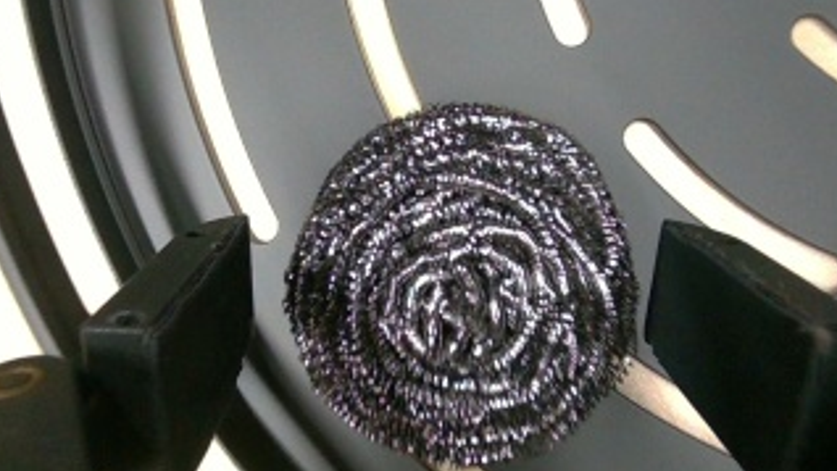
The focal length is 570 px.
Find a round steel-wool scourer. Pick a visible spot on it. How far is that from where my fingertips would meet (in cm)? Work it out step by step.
Where the fingertips would meet: pixel (439, 240), depth: about 11.2 cm
Round steel-wool scourer: pixel (461, 288), depth: about 9.1 cm
Ahead = object depth - fingertip depth = 9.1 - 11.2 = -2.1 cm
Right of the fingertips: about 0.2 cm
Down from the fingertips: about 0.6 cm
Distance = sqrt(ahead^2 + right^2 + down^2) = sqrt((-2.1)^2 + 0.2^2 + 0.6^2) = 2.2 cm
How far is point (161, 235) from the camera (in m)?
0.132
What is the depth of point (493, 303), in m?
0.090
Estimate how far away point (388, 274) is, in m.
0.094
